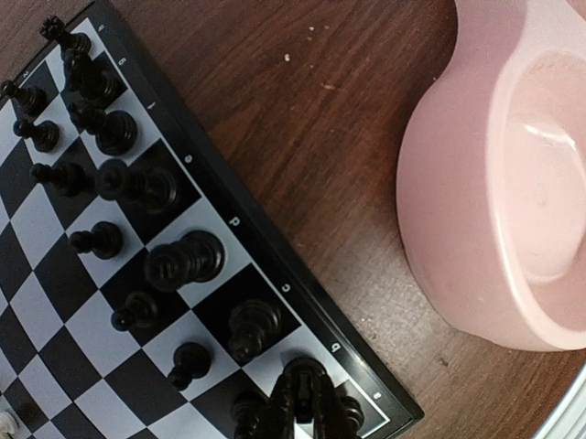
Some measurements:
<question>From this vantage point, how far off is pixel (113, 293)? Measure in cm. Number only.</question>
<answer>11.2</answer>
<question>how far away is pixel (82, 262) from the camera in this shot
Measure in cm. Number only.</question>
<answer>11.2</answer>
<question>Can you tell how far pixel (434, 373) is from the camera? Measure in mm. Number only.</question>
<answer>133</answer>
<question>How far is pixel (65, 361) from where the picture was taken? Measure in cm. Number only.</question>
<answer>11.2</answer>
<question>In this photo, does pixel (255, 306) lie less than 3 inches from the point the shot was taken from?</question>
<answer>Nope</answer>
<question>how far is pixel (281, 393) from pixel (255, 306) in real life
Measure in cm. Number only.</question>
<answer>3.7</answer>
